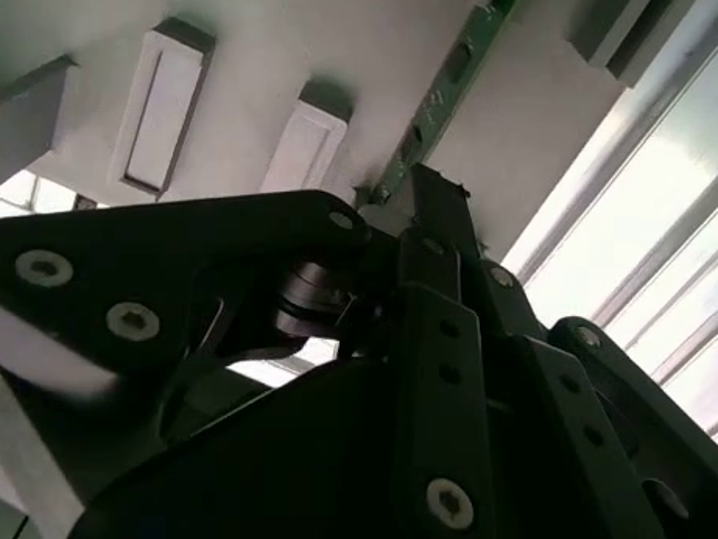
Between point [243, 204] and point [284, 108], which is at greater depth? point [284, 108]
Say the depth of point [190, 215]. [inches] A rough figure will do. 4
How far off is point [662, 299] from whoever took this picture in inches? A rough figure will do. 9
how much further back is point [270, 133] compared to point [438, 457]
[inches] A rough figure will do. 5
Say the depth of point [710, 161]. [inches] A rough figure will do. 8
